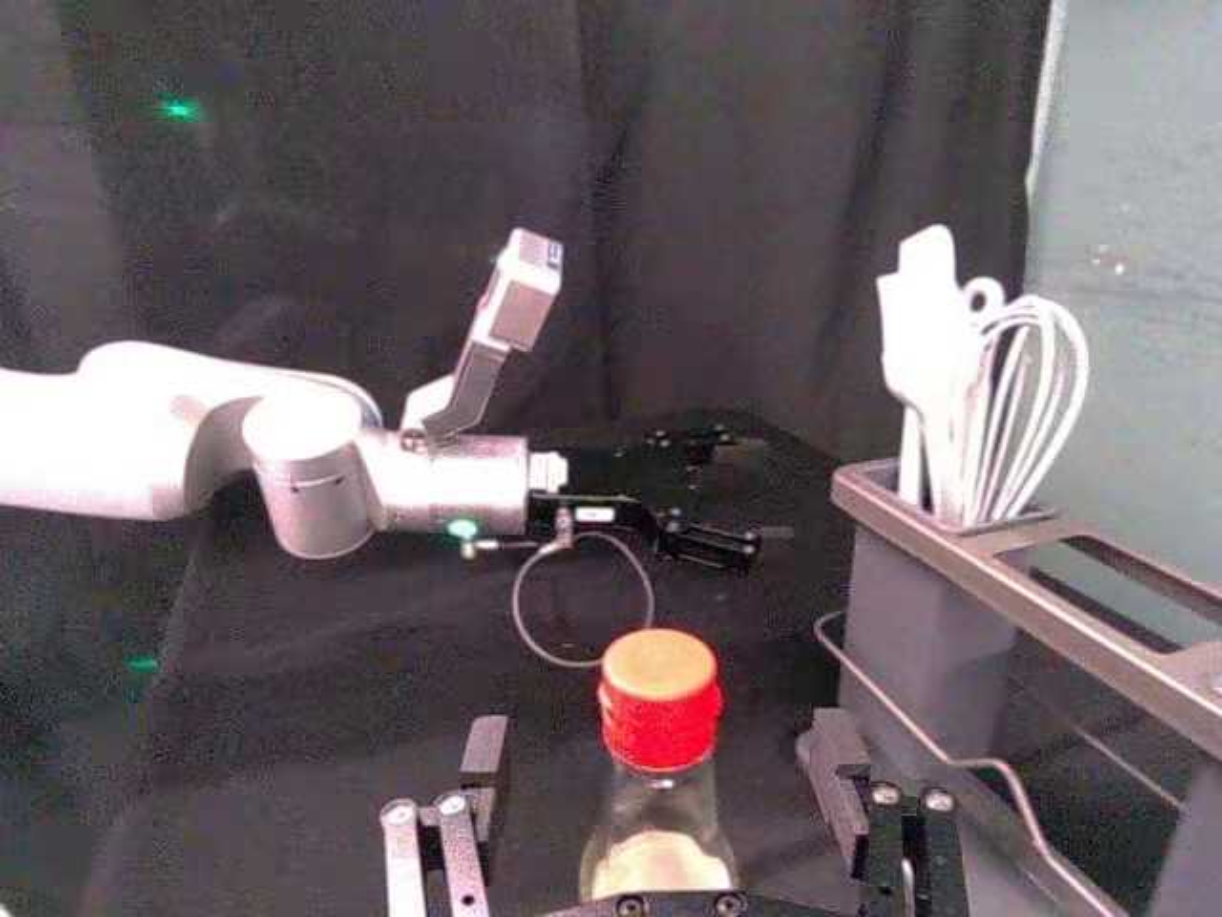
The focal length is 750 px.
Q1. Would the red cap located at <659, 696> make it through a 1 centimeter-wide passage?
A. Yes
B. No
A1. B

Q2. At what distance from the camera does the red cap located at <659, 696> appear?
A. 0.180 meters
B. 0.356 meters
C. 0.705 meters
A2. A

